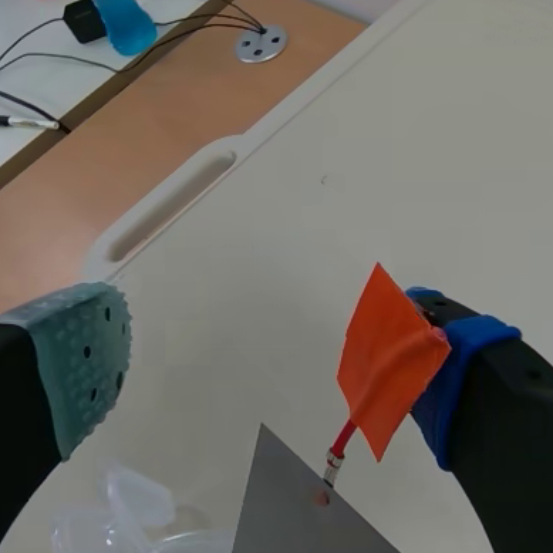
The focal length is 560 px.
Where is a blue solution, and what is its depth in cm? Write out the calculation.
Pixel: (128, 26)
Opposite edges: (107, 30), (141, 7)
Apparent size = sqrt((141 - 107)**2 + (30 - 7)**2) = 41 px
Physical size ~ 5.9 cm
Depth = focal length * physical size / apparent size = 560 * 5.9 / 41 = 80.6 cm
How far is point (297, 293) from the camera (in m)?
0.30
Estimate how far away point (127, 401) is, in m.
0.29
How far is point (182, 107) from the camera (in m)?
0.74
